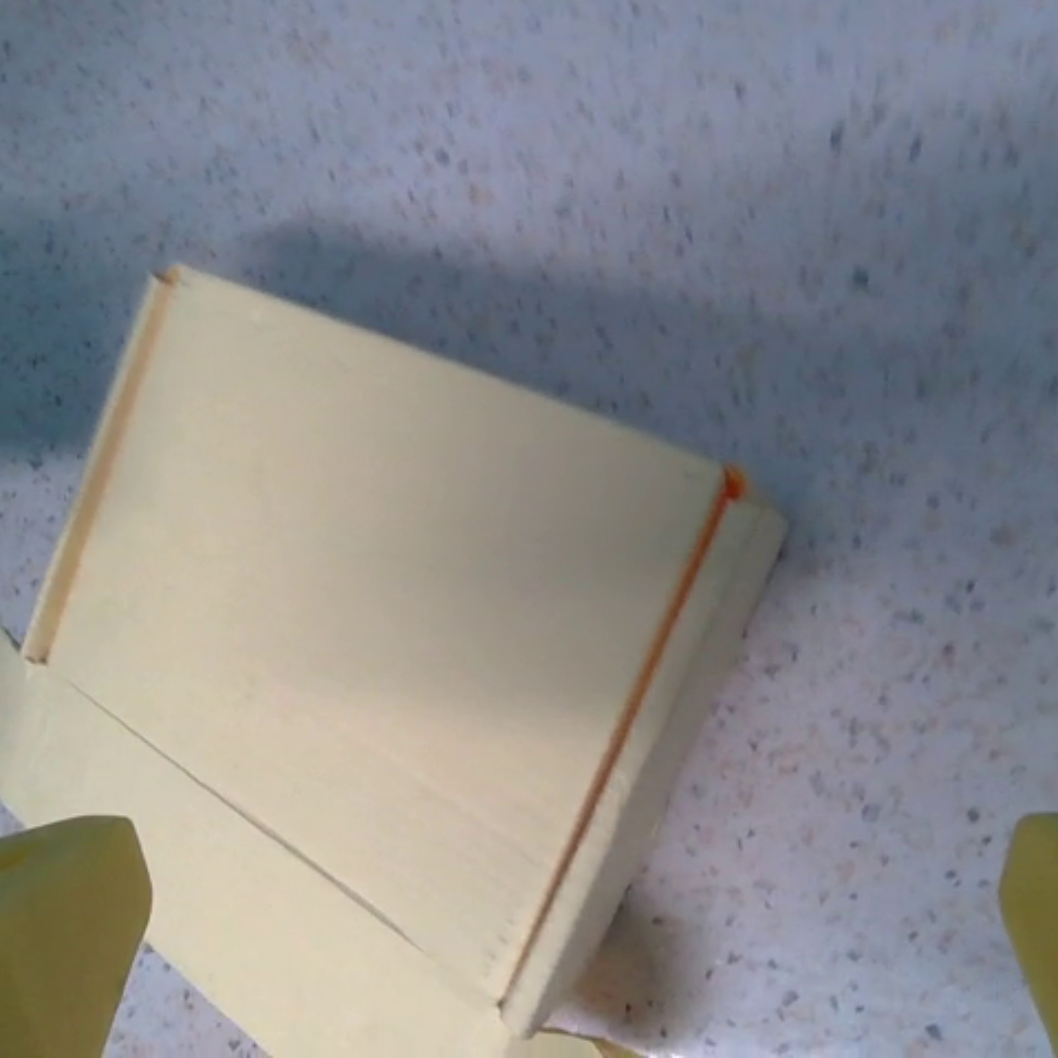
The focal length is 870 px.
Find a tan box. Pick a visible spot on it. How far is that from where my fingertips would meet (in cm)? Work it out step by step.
Where the fingertips would meet: at (571, 858), depth ≈ 9.3 cm
Tan box: at (386, 629), depth ≈ 16.6 cm
Ahead = object depth − fingertip depth = 16.6 − 9.3 = 7.3 cm
Right of the fingertips ≈ -3.4 cm
Down from the fingertips ≈ -1.7 cm
Distance = √(ahead² + right² + down²) = √(7.3² + (-3.4)² + (-1.7)²) = 8.2 cm
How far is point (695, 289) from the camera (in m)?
0.190
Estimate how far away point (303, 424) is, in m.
0.180
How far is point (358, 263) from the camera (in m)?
0.230
